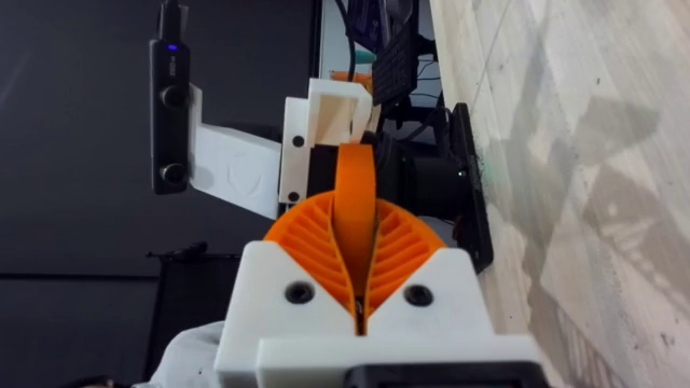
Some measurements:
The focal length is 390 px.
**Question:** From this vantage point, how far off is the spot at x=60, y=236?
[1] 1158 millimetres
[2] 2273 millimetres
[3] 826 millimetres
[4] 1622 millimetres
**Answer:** 2

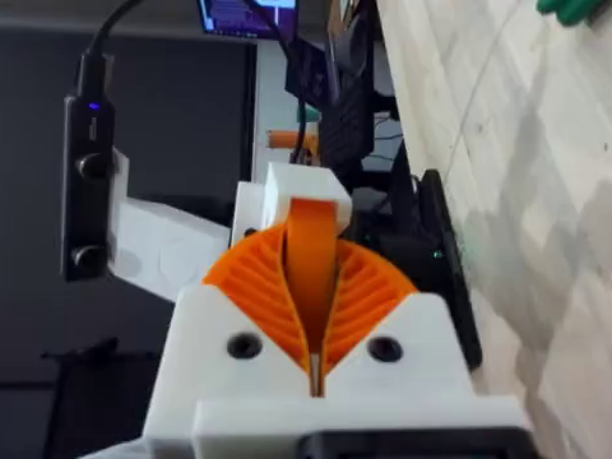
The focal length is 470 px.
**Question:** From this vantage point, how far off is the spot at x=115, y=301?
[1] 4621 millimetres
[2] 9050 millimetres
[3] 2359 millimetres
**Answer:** 3

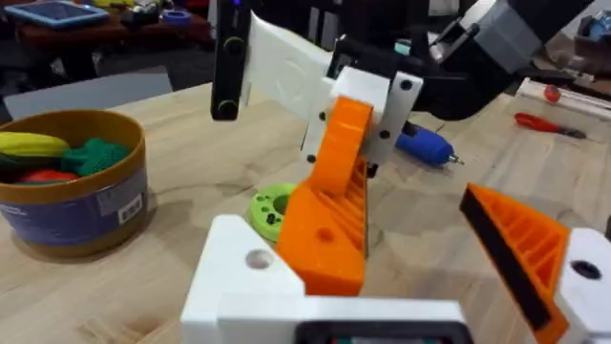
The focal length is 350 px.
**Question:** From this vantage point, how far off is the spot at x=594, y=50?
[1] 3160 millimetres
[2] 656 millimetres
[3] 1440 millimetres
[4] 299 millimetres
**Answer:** 3

